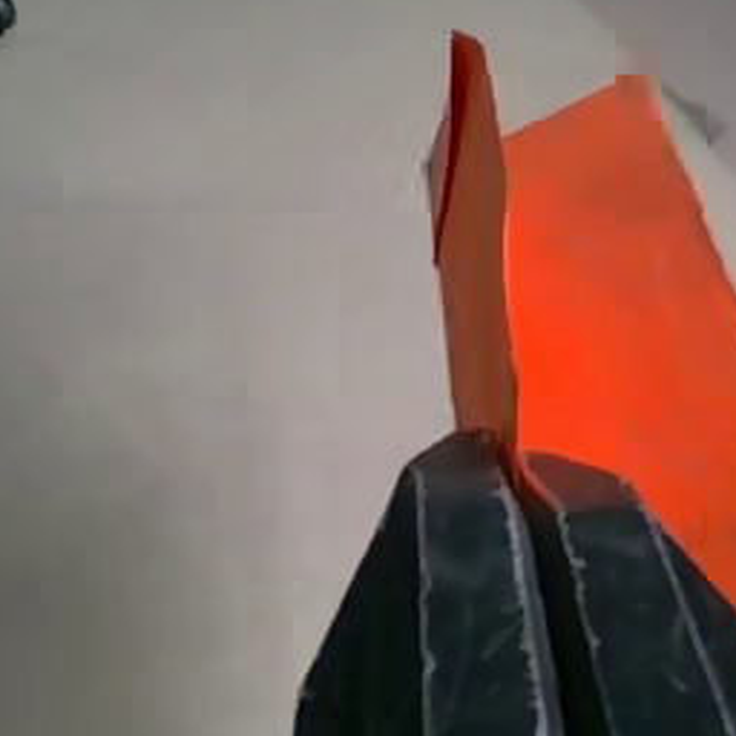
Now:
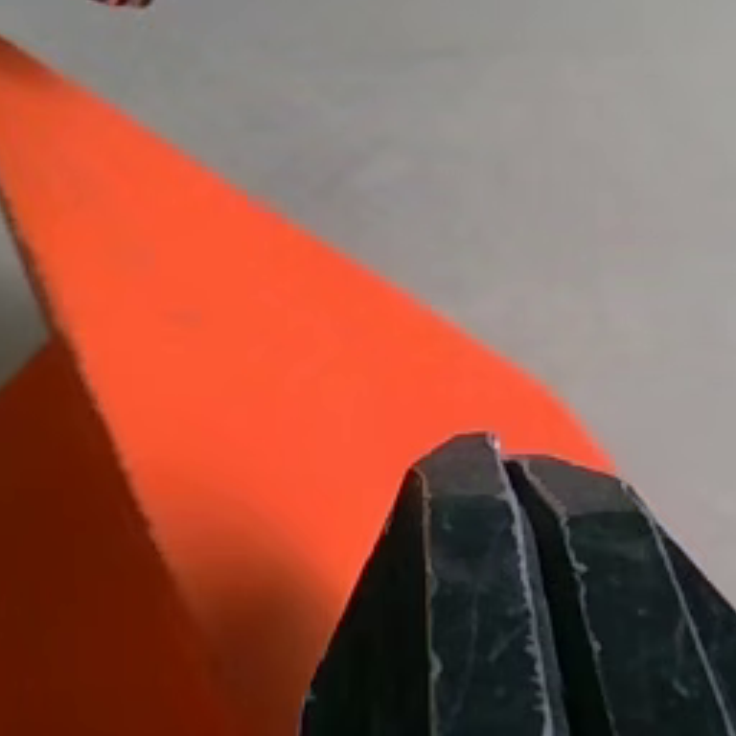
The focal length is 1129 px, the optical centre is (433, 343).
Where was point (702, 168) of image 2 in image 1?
hidden
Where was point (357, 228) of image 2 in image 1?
[123, 559]
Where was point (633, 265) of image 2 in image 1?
hidden
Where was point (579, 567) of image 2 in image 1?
on the gripper
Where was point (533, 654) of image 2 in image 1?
on the gripper
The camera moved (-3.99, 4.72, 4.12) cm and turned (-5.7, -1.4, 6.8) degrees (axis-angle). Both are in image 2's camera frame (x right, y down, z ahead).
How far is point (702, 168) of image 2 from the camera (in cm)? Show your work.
Match in image 1: hidden, so can't triangulate
Estimated depth: about 21.0 cm
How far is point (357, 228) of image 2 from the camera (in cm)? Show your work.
Match in image 1: (123, 559)
Lens distortion: small
Corrected for the turn = (123, 559) rotated by (5.7, 1.4, -6.8) degrees = (177, 476)
Disparity in y = 476 - 228 = 248 px
Pixels from centre = 476 - 343 = 133 px
Depth = (focal length * move down - pixels from centre * move ahead) / disparity = (1129 * 4.72 - 133 * 4.12) / 248 = (5328.88 - 547.96) / 248 = 4780.92 / 248 = 19.3 cm
